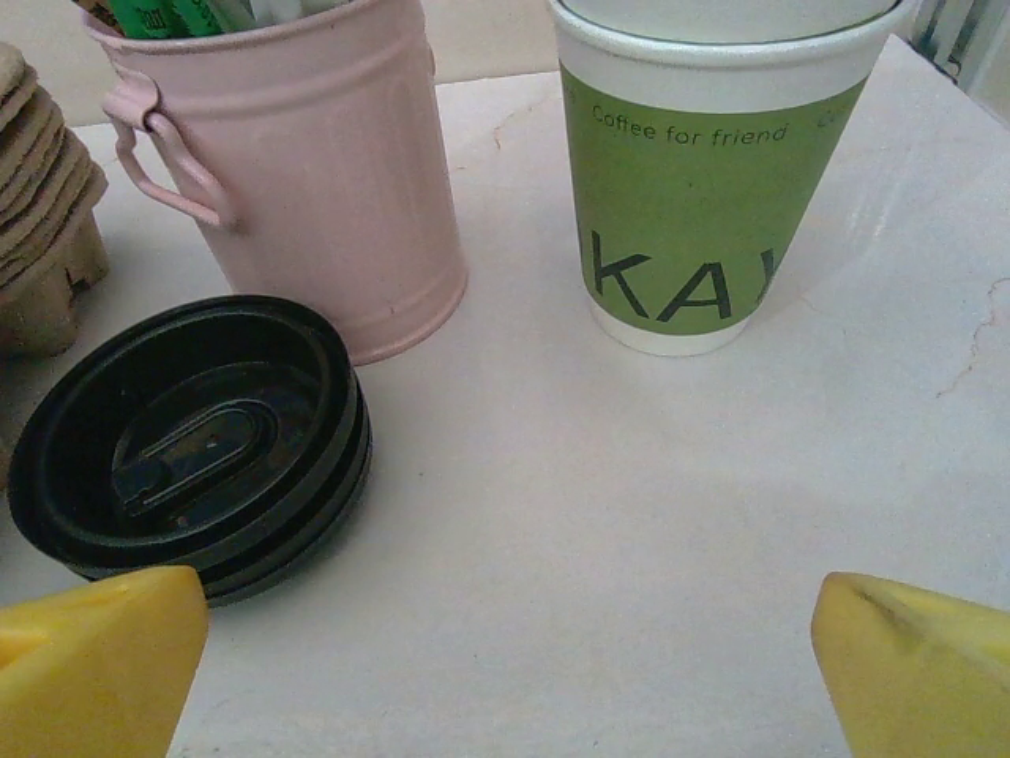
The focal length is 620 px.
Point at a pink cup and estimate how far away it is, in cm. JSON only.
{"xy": [295, 133], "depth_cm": 16.2}
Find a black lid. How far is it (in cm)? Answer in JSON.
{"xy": [205, 442], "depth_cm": 18.0}
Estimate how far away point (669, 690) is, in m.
0.149
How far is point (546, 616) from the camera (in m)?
0.164
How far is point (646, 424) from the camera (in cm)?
20.1
